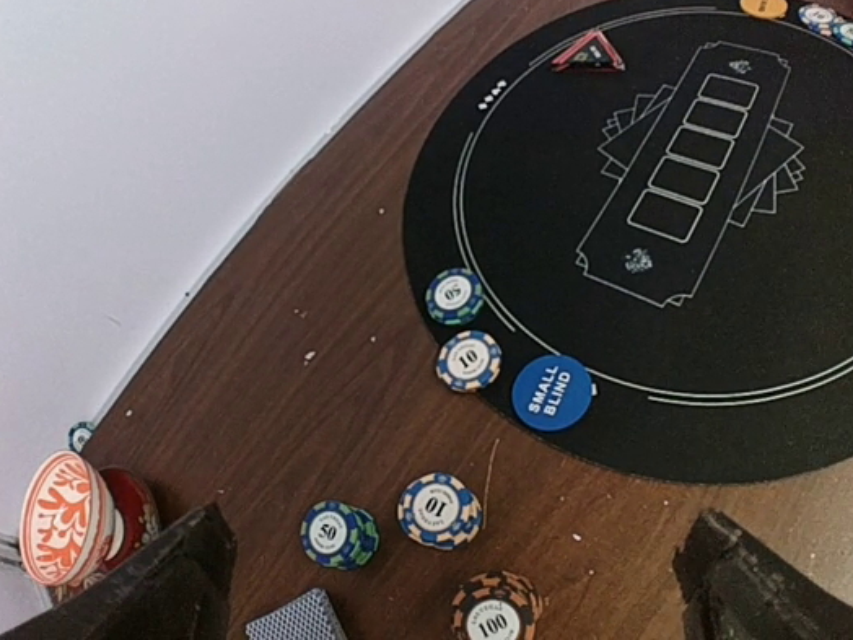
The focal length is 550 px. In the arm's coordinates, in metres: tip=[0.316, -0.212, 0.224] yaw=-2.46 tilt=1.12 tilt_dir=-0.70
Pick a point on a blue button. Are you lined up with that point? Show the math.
Blue button: pixel (552, 396)
Going straight down, the gripper lands at: (597, 593)
Error right in the picture ≈ -0.015 m
Error up in the picture ≈ 0.116 m
Picture right, in the arm's axes = (cos(yaw), sin(yaw)) = (cos(-2.46), sin(-2.46)) = (-0.777, -0.630)
Picture up, in the arm's axes = (-sin(yaw), cos(yaw)) = (0.630, -0.777)
Move = error right · picture right + error up · picture up = -0.015 · (-0.777, -0.630) + 0.116 · (0.630, -0.777) = (0.085, -0.081) m
Goal = tip + move = (0.316, -0.212) + (0.085, -0.081) = (0.401, -0.293) m
Length of the move = √(0.085² + (-0.081)²) = 0.117 m
Lined up (within 0.02 m)? 0.117 ≥ 0.02, so no
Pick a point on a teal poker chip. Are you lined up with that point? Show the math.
Teal poker chip: pixel (454, 297)
Going straight down, the gripper lands at: (597, 593)
Error right in the picture ≈ -0.073 m
Error up in the picture ≈ 0.196 m
Picture right, in the arm's axes = (cos(yaw), sin(yaw)) = (cos(-2.46), sin(-2.46)) = (-0.777, -0.630)
Picture up, in the arm's axes = (-sin(yaw), cos(yaw)) = (0.630, -0.777)
Move = error right · picture right + error up · picture up = -0.073 · (-0.777, -0.630) + 0.196 · (0.630, -0.777) = (0.180, -0.106) m
Goal = tip + move = (0.316, -0.212) + (0.180, -0.106) = (0.496, -0.318) m
Length of the move = √(0.180² + (-0.106)²) = 0.209 m
Lined up (within 0.02 m)? 0.209 ≥ 0.02, so no
